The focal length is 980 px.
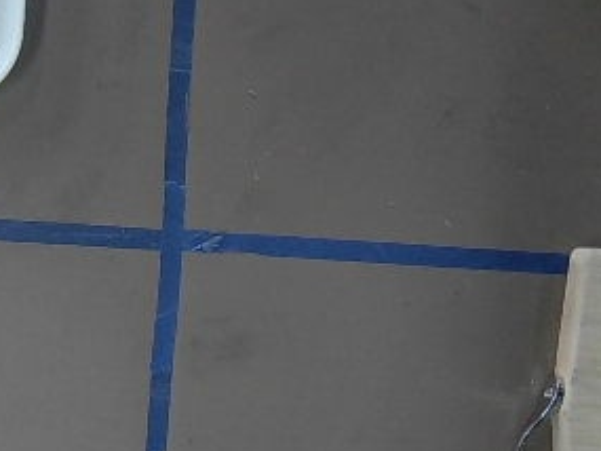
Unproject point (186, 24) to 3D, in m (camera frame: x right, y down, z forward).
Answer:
(-0.052, -0.090, 0.451)

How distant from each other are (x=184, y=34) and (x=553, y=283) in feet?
0.686

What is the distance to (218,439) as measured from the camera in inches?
18.17

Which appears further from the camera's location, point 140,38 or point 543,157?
point 543,157

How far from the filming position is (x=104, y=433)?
452mm

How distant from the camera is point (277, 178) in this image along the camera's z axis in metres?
0.461

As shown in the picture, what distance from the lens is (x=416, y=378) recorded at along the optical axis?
0.476 metres

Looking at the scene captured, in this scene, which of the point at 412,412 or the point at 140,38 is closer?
the point at 140,38

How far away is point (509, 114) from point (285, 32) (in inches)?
4.36

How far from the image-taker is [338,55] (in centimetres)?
46.3

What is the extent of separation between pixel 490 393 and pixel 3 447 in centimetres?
23.5

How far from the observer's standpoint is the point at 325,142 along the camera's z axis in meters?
0.464

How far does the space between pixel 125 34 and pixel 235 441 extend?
19.6 cm

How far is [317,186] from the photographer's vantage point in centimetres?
46.4

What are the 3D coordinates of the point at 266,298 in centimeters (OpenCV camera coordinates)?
(-1.6, 3.4, 46.2)

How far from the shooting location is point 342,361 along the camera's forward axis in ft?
1.541

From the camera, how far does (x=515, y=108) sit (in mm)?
478

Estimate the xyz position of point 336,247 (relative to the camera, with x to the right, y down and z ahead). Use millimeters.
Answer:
(17, 11, 467)

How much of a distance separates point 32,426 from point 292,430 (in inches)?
4.88
